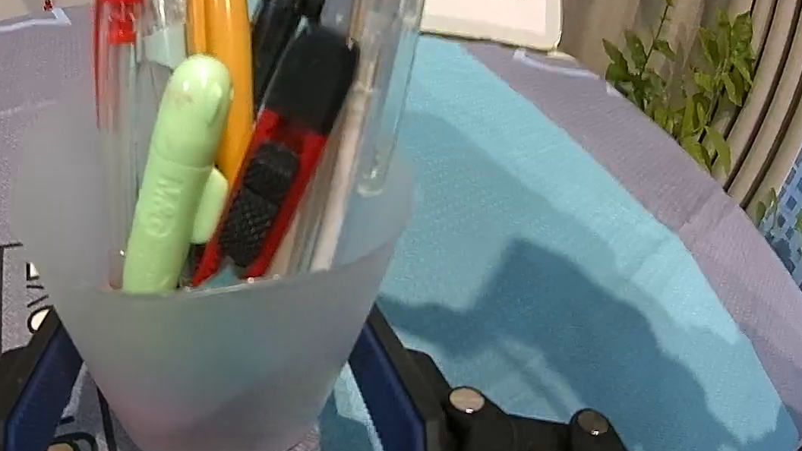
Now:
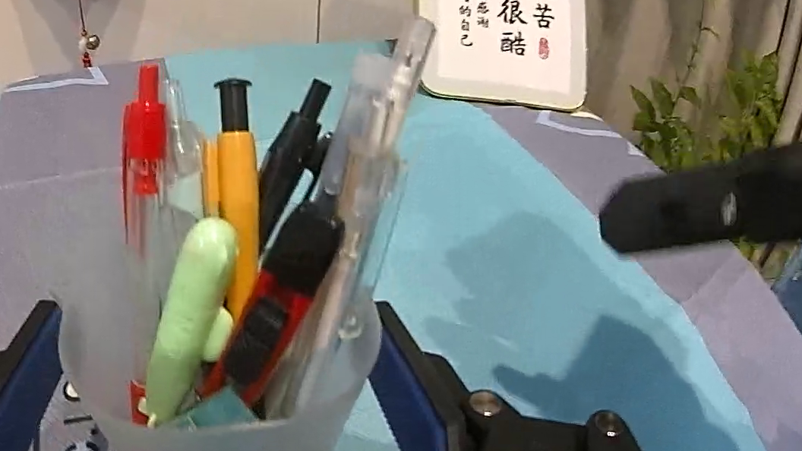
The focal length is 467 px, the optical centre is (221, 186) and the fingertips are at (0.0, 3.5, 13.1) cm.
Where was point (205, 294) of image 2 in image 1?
[195, 144]
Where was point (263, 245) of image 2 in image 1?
[259, 96]
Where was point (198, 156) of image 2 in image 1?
[181, 5]
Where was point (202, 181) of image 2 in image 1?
[186, 31]
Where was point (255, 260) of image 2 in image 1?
[250, 113]
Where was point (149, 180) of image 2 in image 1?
[125, 27]
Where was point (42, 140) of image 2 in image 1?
[2, 76]
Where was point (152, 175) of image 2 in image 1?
[128, 22]
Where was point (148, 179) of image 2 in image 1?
[124, 26]
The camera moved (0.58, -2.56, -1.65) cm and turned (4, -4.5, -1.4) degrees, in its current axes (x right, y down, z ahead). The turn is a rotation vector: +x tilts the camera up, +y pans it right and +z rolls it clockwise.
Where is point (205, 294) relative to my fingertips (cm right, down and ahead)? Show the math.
Match in image 1: (195, 144)
Lens distortion: small
Corrected for the turn = (195, 144) rotated by (-4, 4.5, 1.4) degrees = (232, 177)
Shift in y = 177 − 294 = -117 px
Pixels from centre = 177 − 186 = -9 px
Depth = (focal length × move down − pixels from centre × move ahead) ÷ shift = (467 × (-2.56) − (-9) × (-1.65)) ÷ (-117) = (-1195.52 − 14.85) ÷ (-117) = -1210.37 ÷ (-117) = 10.3 cm
Right of the camera = (x − centre x) × depth ÷ focal length = (205 − 221) × 10.3 ÷ 467 = -0.4 cm
Down from the camera = (y − centre y) × depth ÷ focal length = (294 − 186) × 10.3 ÷ 467 = 2.4 cm
From the fingertips = (right, down, depth) − fingertips = (-0.4, 2.4, 10.3) − (0.0, 3.5, 13.1) = (-0.4, -1.1, -2.8) cm
Would the fingertips close on that exact spot? maybe
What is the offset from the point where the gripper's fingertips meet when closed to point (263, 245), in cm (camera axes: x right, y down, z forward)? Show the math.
Match in image 1: (259, 96)
Lens distortion: small
Corrected for the turn = (259, 96) rotated by (-4, 4.5, 1.4) degrees = (297, 130)
Shift in y = 130 − 245 = -115 px
Pixels from centre = 130 − 186 = -56 px
Depth = (focal length × move down − pixels from centre × move ahead) ÷ shift = (467 × (-2.56) − (-56) × (-1.65)) ÷ (-115) = (-1195.52 − 92.4) ÷ (-115) = -1287.92 ÷ (-115) = 11.2 cm
Right of the camera = (x − centre x) × depth ÷ focal length = (263 − 221) × 11.2 ÷ 467 = 1.0 cm
Down from the camera = (y − centre y) × depth ÷ focal length = (245 − 186) × 11.2 ÷ 467 = 1.4 cm
From the fingertips = (right, down, depth) − fingertips = (1.0, 1.4, 11.2) − (0.0, 3.5, 13.1) = (1.0, -2.1, -1.9) cm
Would the fingertips close on that exact spot? no
